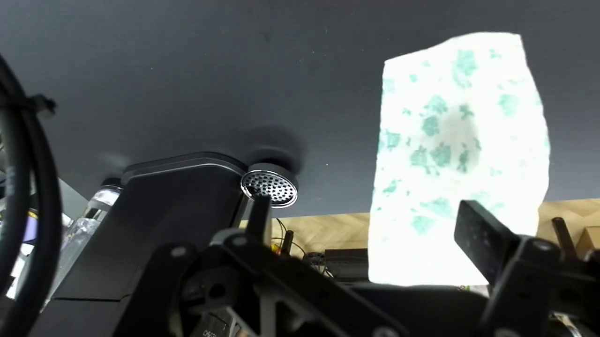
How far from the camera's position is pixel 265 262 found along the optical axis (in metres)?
0.100

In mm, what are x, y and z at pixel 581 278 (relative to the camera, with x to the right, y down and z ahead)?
(90, 35, 111)

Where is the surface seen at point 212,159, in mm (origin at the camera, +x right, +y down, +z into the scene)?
(-142, -17, 547)

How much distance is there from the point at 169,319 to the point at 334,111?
1.257 ft

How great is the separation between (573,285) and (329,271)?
2298 millimetres

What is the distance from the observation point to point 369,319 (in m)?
0.073

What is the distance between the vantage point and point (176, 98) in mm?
471

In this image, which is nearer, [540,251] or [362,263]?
[540,251]

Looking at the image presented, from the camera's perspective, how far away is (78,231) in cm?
62.0

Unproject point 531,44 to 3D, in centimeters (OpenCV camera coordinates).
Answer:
(22.3, -12.3, 33.5)

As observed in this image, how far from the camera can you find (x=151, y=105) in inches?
19.30

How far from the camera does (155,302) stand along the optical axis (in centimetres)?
8.6

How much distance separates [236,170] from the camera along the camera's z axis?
0.549 metres

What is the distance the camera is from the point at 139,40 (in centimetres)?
41.2

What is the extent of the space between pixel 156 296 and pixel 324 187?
0.480m

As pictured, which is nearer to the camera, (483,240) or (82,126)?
(483,240)

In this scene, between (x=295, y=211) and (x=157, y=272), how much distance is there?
0.534 meters

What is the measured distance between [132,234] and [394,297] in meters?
0.505

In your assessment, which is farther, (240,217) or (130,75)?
(240,217)

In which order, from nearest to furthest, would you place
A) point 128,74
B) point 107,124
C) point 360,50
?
point 360,50 → point 128,74 → point 107,124

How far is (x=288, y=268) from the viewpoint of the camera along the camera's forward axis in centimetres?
9.4

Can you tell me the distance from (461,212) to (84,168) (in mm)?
689

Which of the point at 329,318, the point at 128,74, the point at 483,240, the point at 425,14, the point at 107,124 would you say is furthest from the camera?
the point at 107,124
